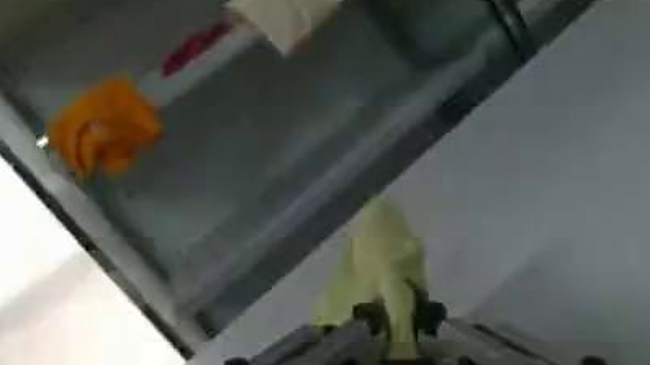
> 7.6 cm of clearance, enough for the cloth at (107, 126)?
no
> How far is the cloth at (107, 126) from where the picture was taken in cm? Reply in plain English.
Approximately 101.4 cm.
